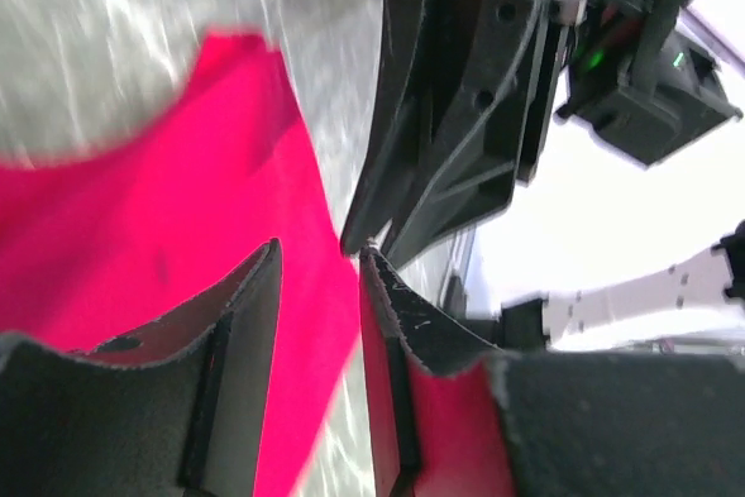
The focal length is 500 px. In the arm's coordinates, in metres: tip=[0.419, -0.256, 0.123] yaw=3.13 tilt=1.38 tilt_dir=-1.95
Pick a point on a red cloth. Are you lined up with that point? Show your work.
Red cloth: at (68, 256)
Spot straight below the gripper: (108, 270)
Offset right in the image ≈ -0.016 m
Offset up in the image ≈ 0.004 m
Image right, in the arm's axes = (cos(yaw), sin(yaw)) = (cos(3.13), sin(3.13)) = (-1.000, 0.012)
Image up, in the arm's axes = (-sin(yaw), cos(yaw)) = (-0.012, -1.000)
Move = offset right × image right + offset up × image up = -0.016 × (-1.000, 0.012) + 0.004 × (-0.012, -1.000) = (0.016, -0.004) m
Goal = tip + move = (0.419, -0.256) + (0.016, -0.004) = (0.435, -0.260) m
Length of the move = √(0.016² + (-0.004)²) = 0.016 m
Lined up (within 0.02 m)? 0.016 < 0.02, so yes
